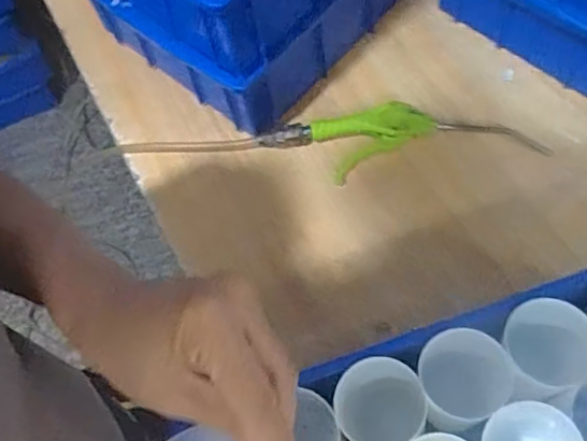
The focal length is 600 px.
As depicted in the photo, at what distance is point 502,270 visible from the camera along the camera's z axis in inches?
22.13

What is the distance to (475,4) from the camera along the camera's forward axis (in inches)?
24.79

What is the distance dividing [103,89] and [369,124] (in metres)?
0.319

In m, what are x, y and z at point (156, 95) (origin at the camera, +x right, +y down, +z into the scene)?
(-0.161, -0.147, 0.708)

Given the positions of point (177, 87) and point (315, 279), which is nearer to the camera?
point (315, 279)

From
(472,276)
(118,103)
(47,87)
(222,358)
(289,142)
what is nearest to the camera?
(222,358)

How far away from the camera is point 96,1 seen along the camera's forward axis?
0.663 meters

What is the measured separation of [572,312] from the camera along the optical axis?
1.427 ft

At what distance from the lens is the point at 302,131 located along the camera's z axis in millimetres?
618

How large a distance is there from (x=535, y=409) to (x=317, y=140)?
0.333m

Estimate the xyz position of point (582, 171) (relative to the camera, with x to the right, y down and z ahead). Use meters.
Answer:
(0.286, -0.049, 0.595)

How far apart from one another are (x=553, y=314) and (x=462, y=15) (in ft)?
1.197

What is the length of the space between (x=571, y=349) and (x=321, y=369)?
205mm

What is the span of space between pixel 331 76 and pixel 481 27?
171mm

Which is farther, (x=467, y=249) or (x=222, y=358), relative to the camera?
(x=467, y=249)

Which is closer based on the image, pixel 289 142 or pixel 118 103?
pixel 289 142

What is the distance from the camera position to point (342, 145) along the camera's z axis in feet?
2.029

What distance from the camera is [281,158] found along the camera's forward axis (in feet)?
2.051

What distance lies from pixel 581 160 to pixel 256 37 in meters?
0.343

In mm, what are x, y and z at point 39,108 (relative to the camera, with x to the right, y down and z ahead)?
(-714, -316, 1695)

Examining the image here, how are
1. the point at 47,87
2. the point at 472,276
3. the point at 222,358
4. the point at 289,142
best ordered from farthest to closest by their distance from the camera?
1. the point at 47,87
2. the point at 289,142
3. the point at 472,276
4. the point at 222,358

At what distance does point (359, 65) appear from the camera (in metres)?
0.673

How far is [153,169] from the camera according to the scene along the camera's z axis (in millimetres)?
652
